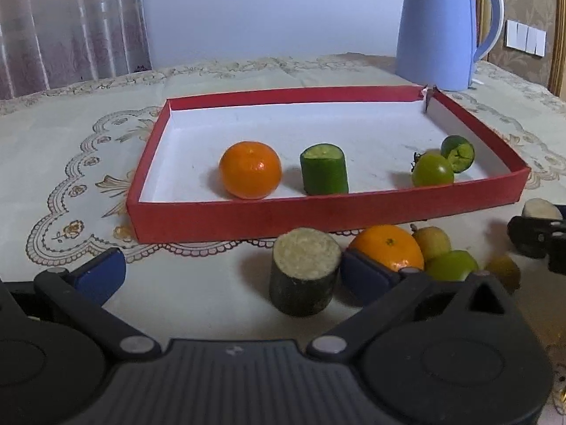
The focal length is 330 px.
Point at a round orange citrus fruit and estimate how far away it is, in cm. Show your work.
Location: (251, 171)
Opposite edges: (219, 170), (281, 170)
Span in the image = 281 - 219 = 62 px
Physical span ≈ 4.4 cm
Distance = focal length · physical span / span in the image = 330 · 4.4 / 62 = 23.4 cm
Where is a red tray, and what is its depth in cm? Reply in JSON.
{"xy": [190, 204], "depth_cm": 18.8}
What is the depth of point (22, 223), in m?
0.228
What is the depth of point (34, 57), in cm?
79.9
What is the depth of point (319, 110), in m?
0.354
